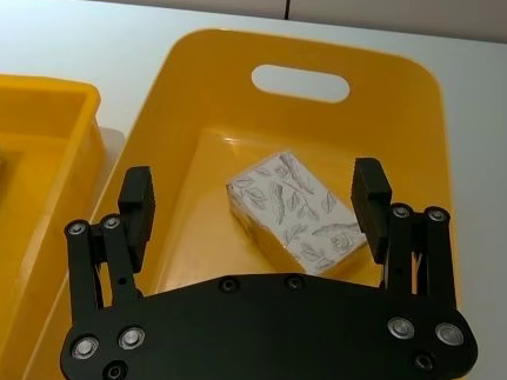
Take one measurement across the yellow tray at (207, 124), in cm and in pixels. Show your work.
Actual size ~ 22.7 cm
Edge pixels: (112, 174), (442, 112)
Size in pixels = sqrt((442 - 112)**2 + (174 - 112)**2) = 336 px
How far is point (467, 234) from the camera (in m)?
0.388
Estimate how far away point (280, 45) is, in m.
0.364
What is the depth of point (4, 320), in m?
0.268
